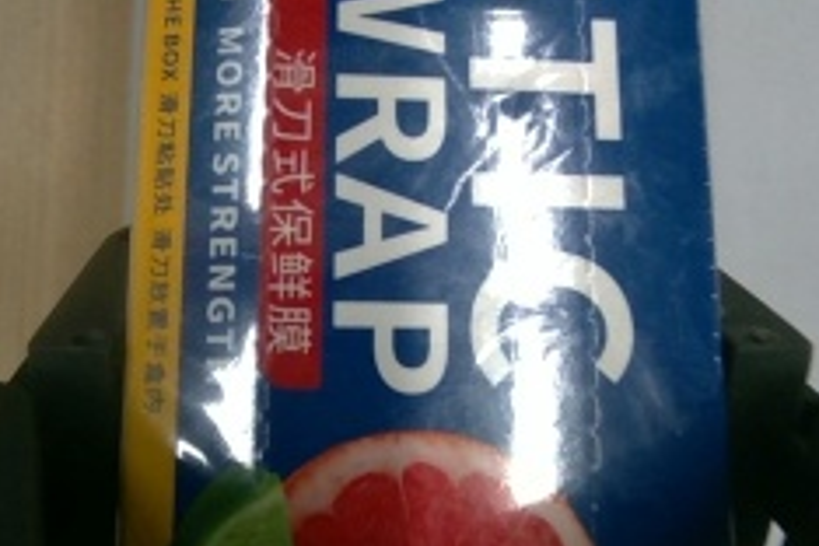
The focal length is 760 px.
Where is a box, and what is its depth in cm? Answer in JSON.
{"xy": [421, 449], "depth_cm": 6.6}
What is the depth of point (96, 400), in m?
0.07
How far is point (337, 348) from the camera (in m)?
0.07
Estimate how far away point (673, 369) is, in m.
0.07
